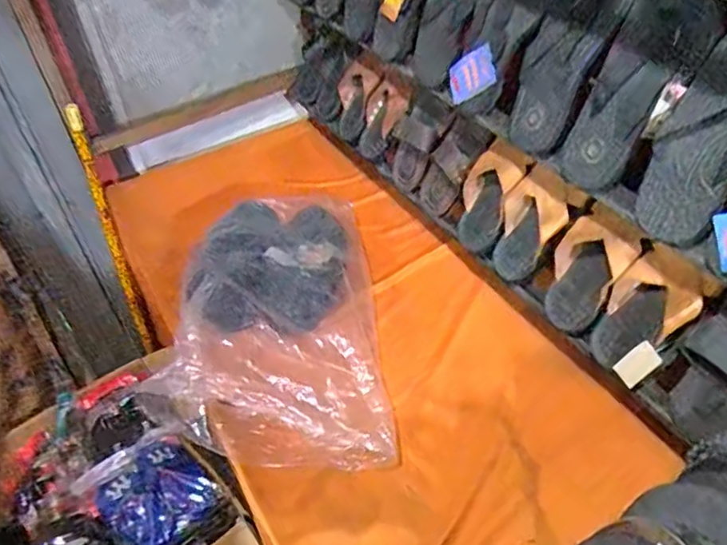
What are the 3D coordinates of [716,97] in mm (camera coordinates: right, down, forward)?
(356, -177, 591)

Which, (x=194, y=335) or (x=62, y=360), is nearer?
(x=194, y=335)

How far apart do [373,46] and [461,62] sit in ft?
0.816

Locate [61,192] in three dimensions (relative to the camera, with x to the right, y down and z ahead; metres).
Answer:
(-0.610, -0.161, 1.181)

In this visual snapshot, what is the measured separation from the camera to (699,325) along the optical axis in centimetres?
70.1

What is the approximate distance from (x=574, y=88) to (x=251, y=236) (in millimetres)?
556

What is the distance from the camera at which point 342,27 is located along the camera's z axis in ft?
3.597

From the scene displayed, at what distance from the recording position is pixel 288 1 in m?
1.209

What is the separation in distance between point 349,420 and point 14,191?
846 mm

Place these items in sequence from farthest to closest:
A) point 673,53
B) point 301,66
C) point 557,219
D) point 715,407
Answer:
1. point 301,66
2. point 557,219
3. point 715,407
4. point 673,53

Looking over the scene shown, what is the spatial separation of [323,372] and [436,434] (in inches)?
7.54

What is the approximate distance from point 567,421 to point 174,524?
0.762 metres

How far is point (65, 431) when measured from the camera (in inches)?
51.81

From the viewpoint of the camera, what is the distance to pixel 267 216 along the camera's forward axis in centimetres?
108.9

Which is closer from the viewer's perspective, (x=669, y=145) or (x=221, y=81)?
(x=669, y=145)

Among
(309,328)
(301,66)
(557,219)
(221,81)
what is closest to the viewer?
(557,219)

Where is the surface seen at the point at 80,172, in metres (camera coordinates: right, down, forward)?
(-0.565, -0.200, 1.167)

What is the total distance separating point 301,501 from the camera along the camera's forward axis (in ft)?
2.564

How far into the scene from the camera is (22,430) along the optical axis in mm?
1338

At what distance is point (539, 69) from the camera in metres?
0.741

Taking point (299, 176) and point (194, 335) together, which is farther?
point (299, 176)

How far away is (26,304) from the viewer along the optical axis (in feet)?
4.124

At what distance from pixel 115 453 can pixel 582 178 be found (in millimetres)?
1056
